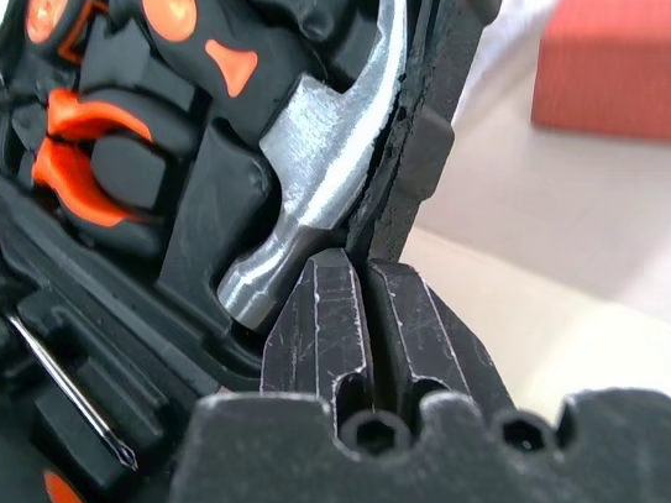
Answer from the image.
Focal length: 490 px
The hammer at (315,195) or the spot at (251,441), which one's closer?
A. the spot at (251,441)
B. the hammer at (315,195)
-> A. the spot at (251,441)
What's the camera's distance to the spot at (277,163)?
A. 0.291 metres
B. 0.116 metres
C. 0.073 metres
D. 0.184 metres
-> B. 0.116 metres
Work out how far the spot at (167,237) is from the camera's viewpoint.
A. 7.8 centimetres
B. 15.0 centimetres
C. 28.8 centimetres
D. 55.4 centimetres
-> B. 15.0 centimetres
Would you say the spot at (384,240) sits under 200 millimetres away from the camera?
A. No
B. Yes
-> B. Yes
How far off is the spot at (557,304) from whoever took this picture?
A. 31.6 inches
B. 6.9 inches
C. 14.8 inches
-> B. 6.9 inches
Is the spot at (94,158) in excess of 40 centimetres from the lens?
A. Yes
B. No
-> B. No
